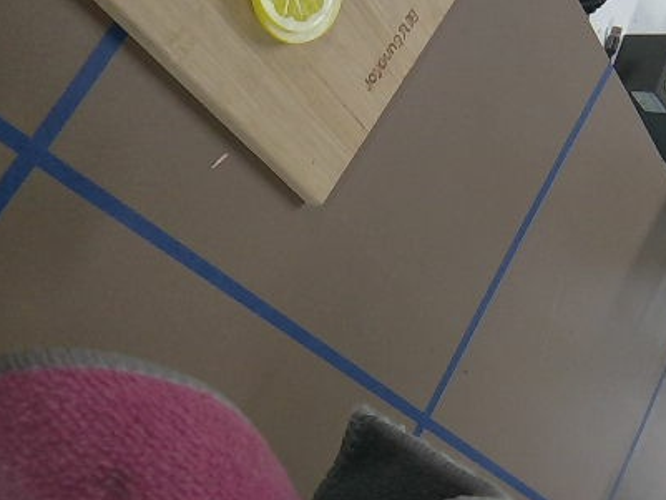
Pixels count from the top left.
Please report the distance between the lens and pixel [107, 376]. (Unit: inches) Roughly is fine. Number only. 6
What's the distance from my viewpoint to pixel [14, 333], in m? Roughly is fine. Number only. 0.42
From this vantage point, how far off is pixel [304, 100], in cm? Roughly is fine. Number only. 50
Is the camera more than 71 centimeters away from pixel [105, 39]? No.
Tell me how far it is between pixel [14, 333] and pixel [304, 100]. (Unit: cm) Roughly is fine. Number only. 22
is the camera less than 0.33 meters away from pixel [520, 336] No.
